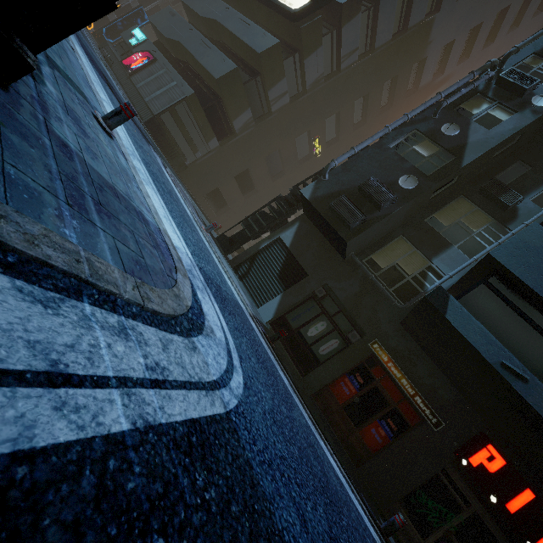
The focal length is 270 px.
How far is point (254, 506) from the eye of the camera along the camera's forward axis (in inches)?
69.5

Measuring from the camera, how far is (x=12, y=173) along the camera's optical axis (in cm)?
151

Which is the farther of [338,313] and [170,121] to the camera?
[170,121]

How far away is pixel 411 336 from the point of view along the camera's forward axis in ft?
30.3

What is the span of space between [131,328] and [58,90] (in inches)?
141

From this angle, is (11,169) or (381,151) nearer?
(11,169)

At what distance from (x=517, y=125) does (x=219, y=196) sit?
19.4m

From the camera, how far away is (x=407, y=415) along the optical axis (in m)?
8.53

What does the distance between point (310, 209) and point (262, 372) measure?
25.6 ft

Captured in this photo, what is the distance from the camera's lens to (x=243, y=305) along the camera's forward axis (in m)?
8.27

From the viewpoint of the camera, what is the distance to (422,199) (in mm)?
10148

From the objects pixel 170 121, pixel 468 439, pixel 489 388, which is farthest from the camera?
pixel 170 121

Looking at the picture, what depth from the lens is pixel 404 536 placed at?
761 cm

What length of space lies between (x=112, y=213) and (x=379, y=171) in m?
10.2

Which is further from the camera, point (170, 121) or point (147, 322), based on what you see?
point (170, 121)

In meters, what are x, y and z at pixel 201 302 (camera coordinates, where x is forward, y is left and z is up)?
(3.68, 0.95, -0.42)

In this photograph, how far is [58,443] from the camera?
88cm

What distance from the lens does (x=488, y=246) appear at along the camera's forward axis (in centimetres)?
1002

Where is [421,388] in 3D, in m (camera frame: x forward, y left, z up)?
(8.59, -4.74, -3.69)

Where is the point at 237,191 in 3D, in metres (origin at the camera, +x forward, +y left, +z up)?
(23.55, 2.98, 6.95)

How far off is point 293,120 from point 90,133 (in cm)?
2045

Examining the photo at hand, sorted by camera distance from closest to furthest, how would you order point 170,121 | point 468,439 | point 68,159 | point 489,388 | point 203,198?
point 68,159
point 489,388
point 468,439
point 170,121
point 203,198

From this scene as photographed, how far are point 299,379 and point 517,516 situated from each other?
6.35 meters
